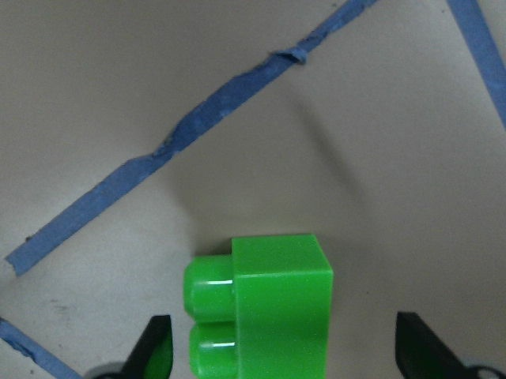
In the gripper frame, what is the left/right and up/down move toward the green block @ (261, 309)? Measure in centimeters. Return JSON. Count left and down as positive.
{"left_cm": 1.0, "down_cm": -1.5}
